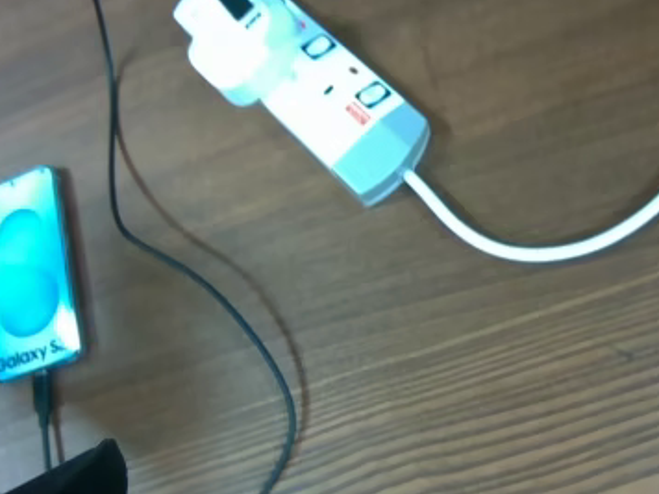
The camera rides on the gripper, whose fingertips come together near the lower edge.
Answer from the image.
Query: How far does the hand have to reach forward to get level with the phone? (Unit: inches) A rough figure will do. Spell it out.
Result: eleven inches
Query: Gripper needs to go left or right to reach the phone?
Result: left
